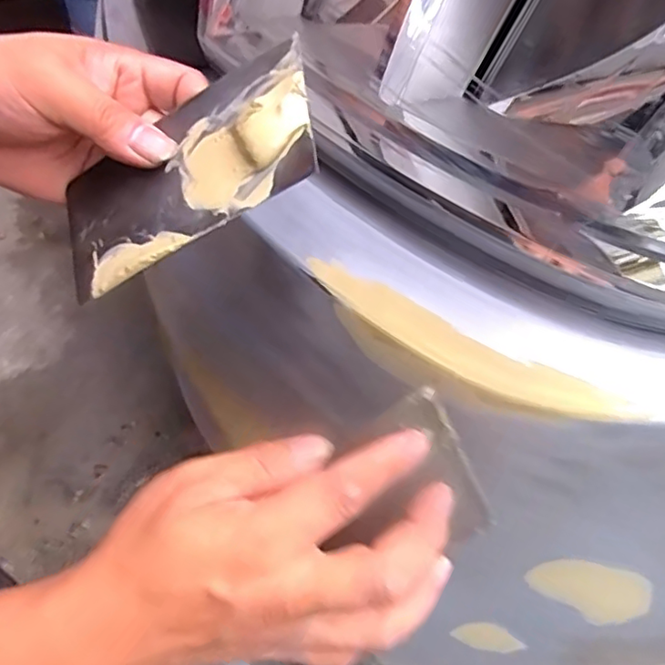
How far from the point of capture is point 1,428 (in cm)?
117.3

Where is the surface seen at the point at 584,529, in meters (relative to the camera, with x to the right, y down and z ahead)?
(0.125, 0.098, 0.295)

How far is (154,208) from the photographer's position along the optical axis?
266mm

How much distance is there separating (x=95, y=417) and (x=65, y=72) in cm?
103.7

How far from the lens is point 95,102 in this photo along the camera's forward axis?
25.9 cm

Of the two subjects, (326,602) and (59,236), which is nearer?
(326,602)

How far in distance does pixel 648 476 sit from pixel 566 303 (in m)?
0.083

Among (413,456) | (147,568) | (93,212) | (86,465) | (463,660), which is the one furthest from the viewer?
(86,465)

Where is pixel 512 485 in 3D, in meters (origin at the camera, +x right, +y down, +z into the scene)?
(0.086, 0.073, 0.284)

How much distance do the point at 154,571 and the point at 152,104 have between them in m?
0.211

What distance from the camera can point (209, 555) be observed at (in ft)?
0.710

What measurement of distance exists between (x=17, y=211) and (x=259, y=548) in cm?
160.2

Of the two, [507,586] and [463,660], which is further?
[463,660]

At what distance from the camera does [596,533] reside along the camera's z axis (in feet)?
0.971

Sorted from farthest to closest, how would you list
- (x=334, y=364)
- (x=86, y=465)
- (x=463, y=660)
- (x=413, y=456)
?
1. (x=86, y=465)
2. (x=463, y=660)
3. (x=334, y=364)
4. (x=413, y=456)

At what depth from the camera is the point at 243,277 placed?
360 millimetres

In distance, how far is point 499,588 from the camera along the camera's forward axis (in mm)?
348

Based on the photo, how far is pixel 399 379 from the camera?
0.935 ft

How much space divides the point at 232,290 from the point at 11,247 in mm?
1348

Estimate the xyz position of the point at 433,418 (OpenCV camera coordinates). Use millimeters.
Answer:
(43, 37, 256)

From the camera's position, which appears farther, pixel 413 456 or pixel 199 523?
pixel 413 456

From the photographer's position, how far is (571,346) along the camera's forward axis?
0.249 m

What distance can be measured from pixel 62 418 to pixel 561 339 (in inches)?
45.22
